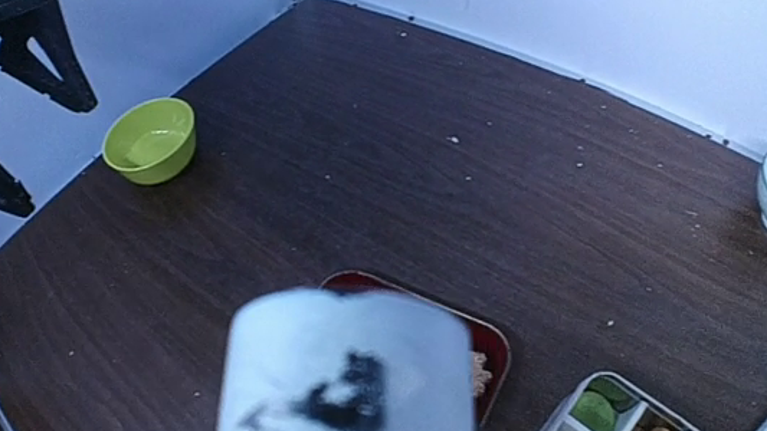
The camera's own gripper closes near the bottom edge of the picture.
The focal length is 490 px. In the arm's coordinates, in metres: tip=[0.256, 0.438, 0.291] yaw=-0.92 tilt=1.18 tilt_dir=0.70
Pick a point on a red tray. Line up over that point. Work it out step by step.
Red tray: pixel (488, 341)
Where the gripper would land: (361, 425)
Offset right in the picture ≈ 0.072 m
Offset up in the picture ≈ 0.122 m
Picture right, in the arm's axes = (cos(yaw), sin(yaw)) = (cos(-0.92), sin(-0.92)) = (0.606, -0.796)
Picture up, in the arm's axes = (-sin(yaw), cos(yaw)) = (0.796, 0.606)
Move = offset right × picture right + offset up × picture up = 0.072 × (0.606, -0.796) + 0.122 × (0.796, 0.606) = (0.141, 0.017) m
Goal = tip + move = (0.256, 0.438) + (0.141, 0.017) = (0.397, 0.455) m
Distance to move = √(0.141² + 0.017²) = 0.142 m
Lined up already (within 0.02 m)? 0.142 ≥ 0.02, so no
